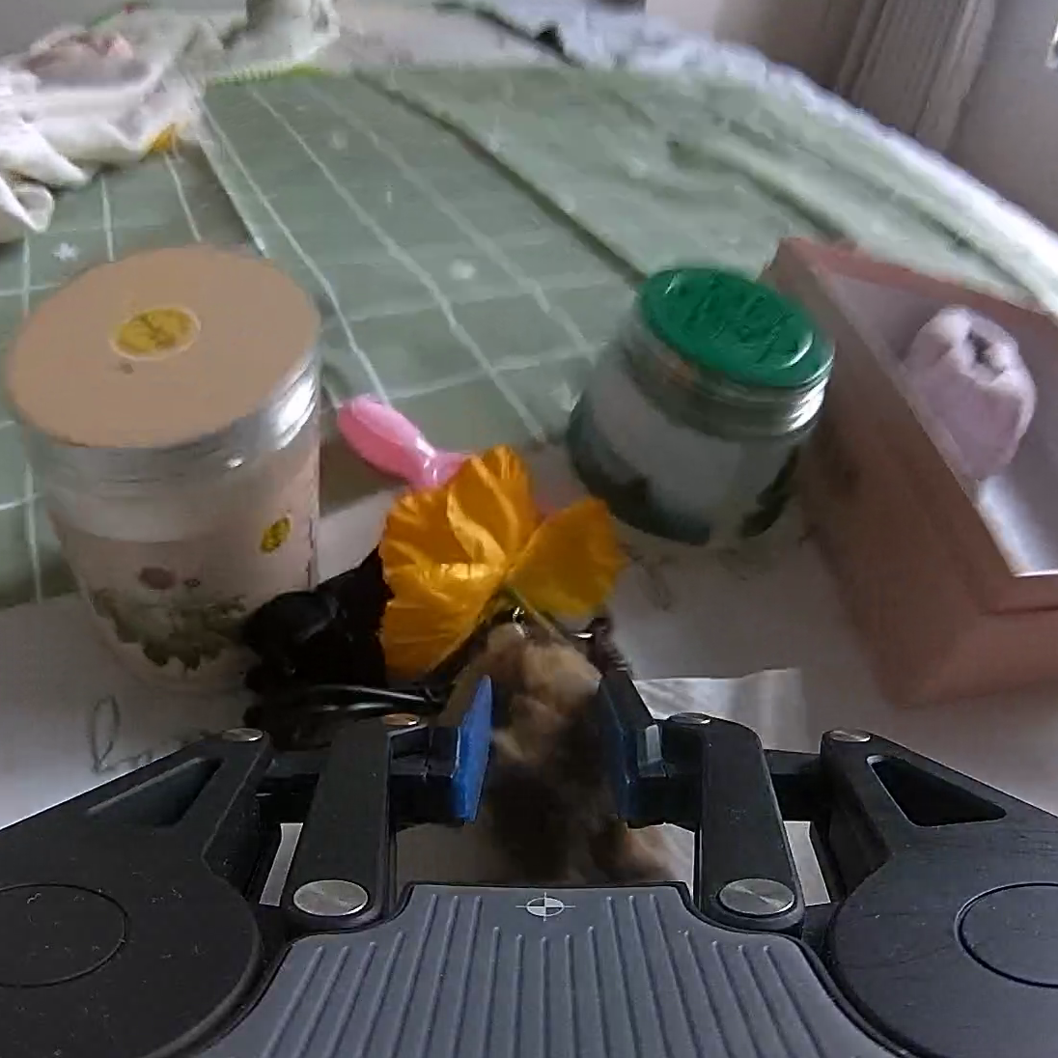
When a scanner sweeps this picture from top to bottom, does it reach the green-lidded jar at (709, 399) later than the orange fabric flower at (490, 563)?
no
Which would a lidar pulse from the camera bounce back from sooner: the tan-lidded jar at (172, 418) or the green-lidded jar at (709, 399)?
the tan-lidded jar
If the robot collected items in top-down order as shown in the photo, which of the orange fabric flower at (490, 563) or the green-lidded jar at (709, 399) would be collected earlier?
the green-lidded jar
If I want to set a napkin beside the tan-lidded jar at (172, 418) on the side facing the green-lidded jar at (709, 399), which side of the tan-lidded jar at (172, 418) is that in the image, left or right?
right
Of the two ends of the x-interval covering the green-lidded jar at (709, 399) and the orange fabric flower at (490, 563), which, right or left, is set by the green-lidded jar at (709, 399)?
right
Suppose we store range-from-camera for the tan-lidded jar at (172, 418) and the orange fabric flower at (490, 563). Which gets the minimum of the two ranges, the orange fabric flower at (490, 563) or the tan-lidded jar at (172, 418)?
the tan-lidded jar
